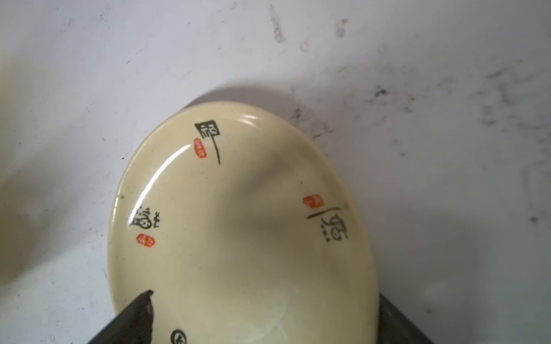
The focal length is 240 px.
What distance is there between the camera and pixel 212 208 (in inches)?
4.83

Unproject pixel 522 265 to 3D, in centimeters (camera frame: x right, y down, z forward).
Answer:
(8.2, 2.9, 8.6)

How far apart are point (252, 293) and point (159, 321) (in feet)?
0.208

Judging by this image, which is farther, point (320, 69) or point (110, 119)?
point (110, 119)

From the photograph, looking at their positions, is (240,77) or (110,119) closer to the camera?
(240,77)

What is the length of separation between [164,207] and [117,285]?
2.23 inches

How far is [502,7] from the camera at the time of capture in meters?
0.090

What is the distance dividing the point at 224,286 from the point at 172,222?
0.044 meters

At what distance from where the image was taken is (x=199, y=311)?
12.7 cm

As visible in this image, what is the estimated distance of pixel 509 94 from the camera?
8.8 cm

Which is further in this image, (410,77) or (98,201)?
(98,201)

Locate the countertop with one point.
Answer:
[437, 70]

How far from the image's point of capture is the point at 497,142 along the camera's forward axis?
0.292 feet

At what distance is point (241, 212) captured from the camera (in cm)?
11.7

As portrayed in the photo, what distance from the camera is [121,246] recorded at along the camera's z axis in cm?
14.0

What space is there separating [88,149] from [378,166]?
205 millimetres

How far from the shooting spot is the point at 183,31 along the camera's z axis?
14.4 centimetres

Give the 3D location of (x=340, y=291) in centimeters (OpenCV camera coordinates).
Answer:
(2.5, 4.3, 9.5)

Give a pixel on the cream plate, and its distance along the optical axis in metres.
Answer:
(244, 217), 0.117 metres
